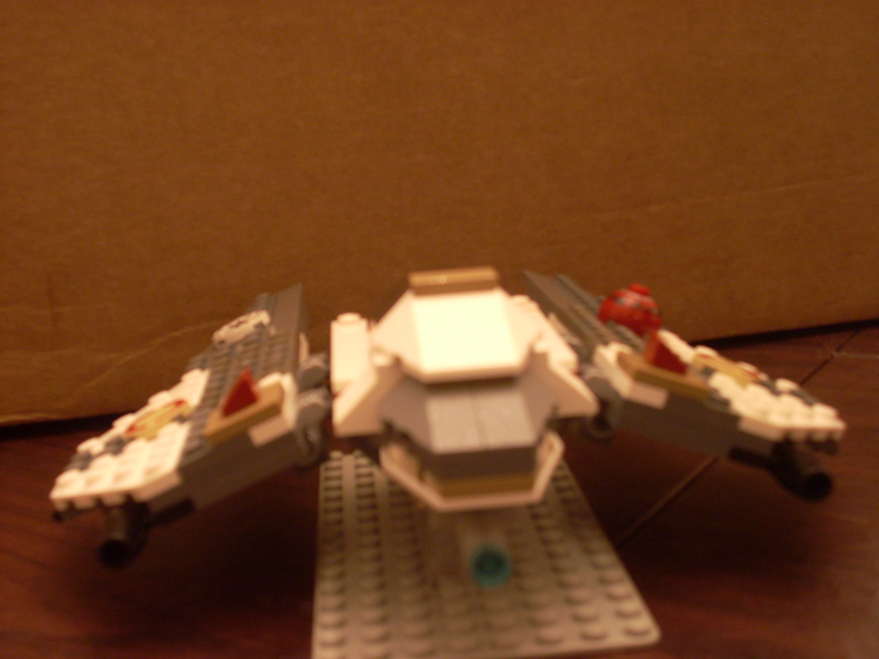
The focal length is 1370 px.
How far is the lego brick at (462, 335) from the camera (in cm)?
24.0
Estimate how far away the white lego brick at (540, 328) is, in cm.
29.2
